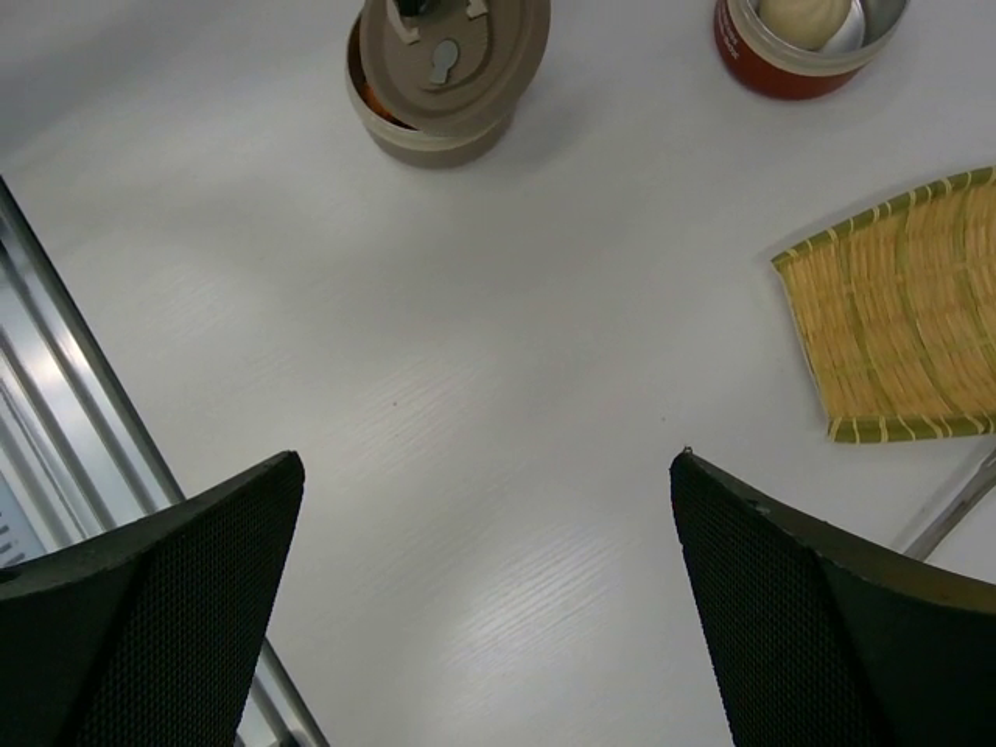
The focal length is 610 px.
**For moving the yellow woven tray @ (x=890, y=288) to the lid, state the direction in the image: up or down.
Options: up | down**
up

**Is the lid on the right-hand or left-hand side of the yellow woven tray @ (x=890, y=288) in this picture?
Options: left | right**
left

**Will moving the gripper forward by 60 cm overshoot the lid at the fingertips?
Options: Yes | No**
Yes

